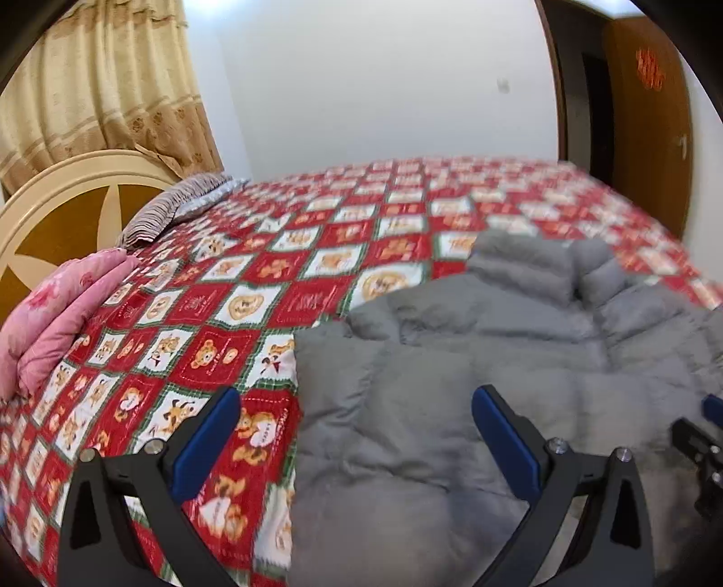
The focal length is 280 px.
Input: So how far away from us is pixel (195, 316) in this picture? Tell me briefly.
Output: The range from the camera to pixel (195, 316) is 34.4 centimeters.
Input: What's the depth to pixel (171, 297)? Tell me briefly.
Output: In camera coordinates, pixel (171, 297) has a depth of 39.8 centimeters.
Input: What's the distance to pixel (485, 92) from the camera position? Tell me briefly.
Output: Relative to the camera, pixel (485, 92) sits at a depth of 129.6 centimeters.
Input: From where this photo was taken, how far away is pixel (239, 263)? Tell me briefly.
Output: In this image, the depth of pixel (239, 263) is roughly 44.4 centimeters.
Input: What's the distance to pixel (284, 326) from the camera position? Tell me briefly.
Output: From the viewpoint of this photo, pixel (284, 326) is 30.2 centimeters away.
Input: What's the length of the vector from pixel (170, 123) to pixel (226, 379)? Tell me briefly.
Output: Measured in 3D, the distance from pixel (170, 123) to pixel (226, 379) is 162.0 centimeters.
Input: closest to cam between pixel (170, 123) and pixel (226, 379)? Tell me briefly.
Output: Of pixel (226, 379) and pixel (170, 123), the one nearer the lens is pixel (226, 379).
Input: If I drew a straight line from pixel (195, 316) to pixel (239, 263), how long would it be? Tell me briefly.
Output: Going straight from pixel (195, 316) to pixel (239, 263) covers 13.6 centimeters.
